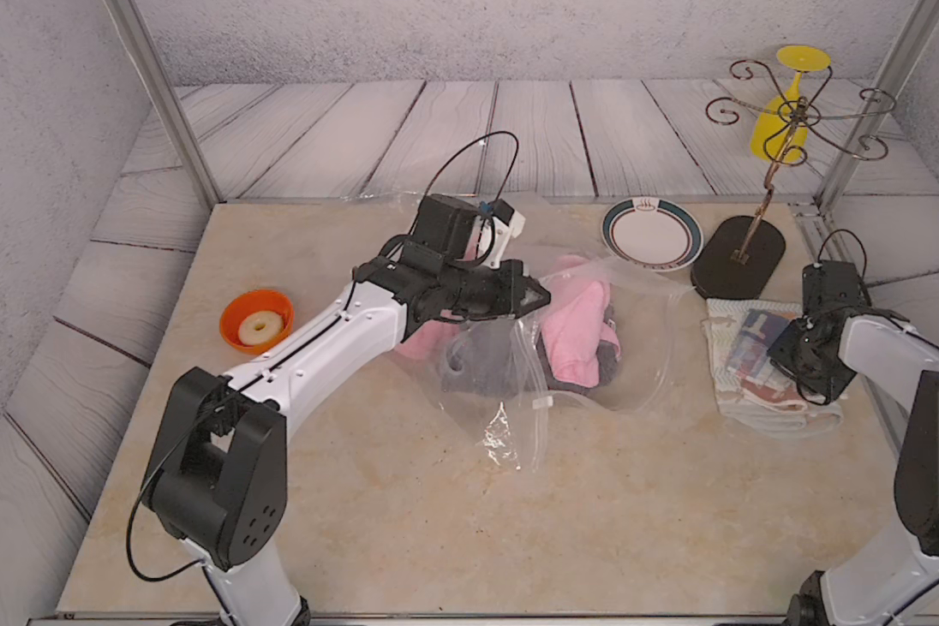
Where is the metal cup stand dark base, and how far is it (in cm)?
(750, 249), 111.1 cm
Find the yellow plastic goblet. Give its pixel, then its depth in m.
(781, 130), 0.892 m
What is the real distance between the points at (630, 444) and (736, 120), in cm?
47.7
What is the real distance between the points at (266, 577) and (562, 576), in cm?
39.2
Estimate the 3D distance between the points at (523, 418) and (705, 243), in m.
0.52
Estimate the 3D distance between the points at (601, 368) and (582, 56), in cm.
50.1
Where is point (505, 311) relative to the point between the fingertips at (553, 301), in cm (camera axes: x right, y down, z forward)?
-6.4, 0.5, -8.6
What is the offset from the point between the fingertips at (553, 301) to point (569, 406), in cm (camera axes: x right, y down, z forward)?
2.4, 14.1, 2.4
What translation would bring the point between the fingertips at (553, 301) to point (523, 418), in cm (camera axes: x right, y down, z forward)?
-3.8, 14.7, -1.4
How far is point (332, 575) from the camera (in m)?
0.82
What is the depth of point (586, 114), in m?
1.14
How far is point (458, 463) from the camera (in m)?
0.91
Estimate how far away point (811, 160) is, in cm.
121.4
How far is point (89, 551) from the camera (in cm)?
83.6
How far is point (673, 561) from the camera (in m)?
0.82
